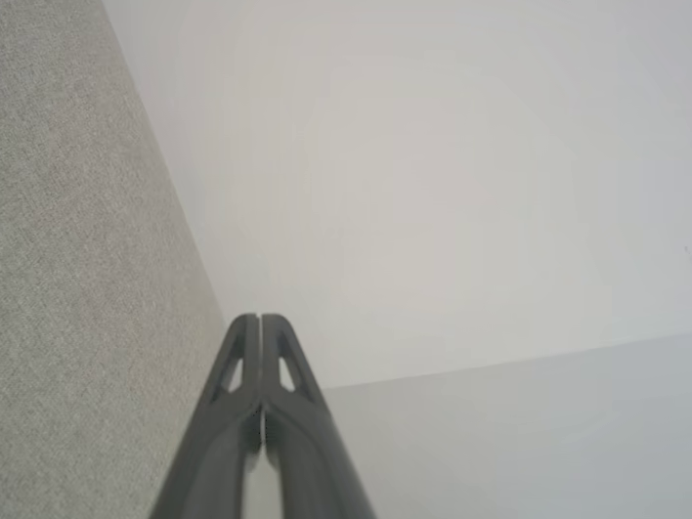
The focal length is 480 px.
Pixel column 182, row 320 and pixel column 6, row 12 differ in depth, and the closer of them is pixel column 6, row 12.
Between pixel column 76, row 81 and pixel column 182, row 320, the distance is 18.7cm.
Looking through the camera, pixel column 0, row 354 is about 17.1cm away.
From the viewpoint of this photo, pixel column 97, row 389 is 22.9cm away.
